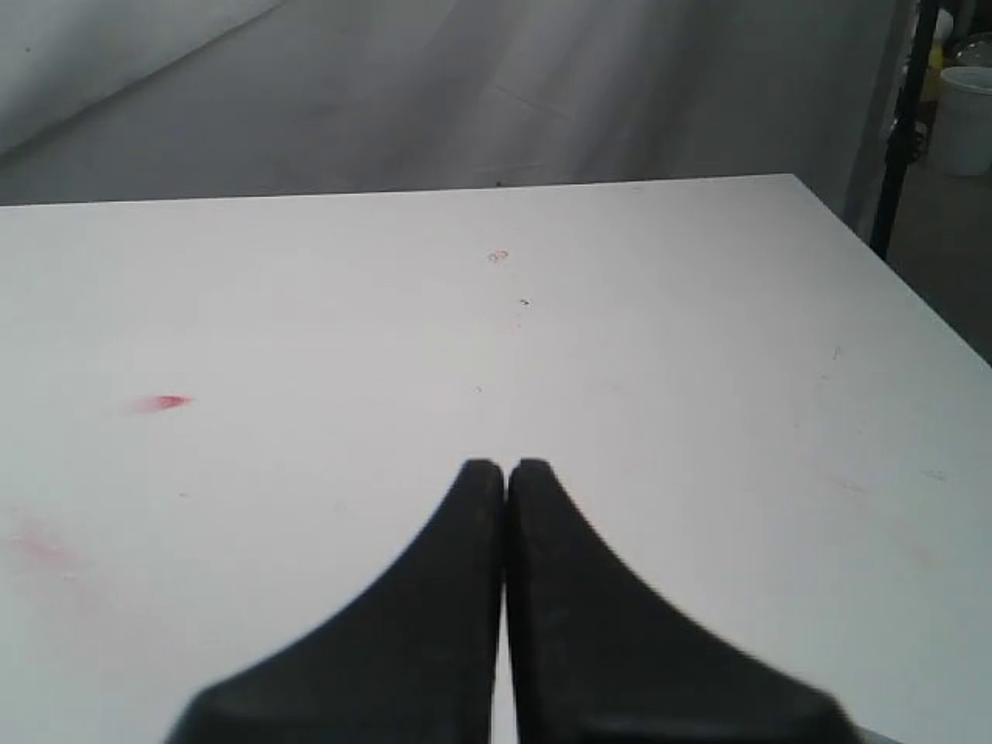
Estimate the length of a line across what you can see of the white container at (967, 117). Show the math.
Actual size ≈ 35.6 cm
Edges: (960, 67), (960, 175)
Apparent size = 175 - 67 = 108 px
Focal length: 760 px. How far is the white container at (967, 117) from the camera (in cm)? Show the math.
Depth = focal length * actual size / apparent size = 760 * 35.6 / 108 = 250.5 cm
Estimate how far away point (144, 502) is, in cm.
36.6
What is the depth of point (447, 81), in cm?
92.3
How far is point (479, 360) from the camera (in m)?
0.459
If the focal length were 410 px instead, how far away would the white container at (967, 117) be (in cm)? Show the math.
Depth = focal length * actual size / apparent size = 410 * 35.6 / 108 = 135.1 cm
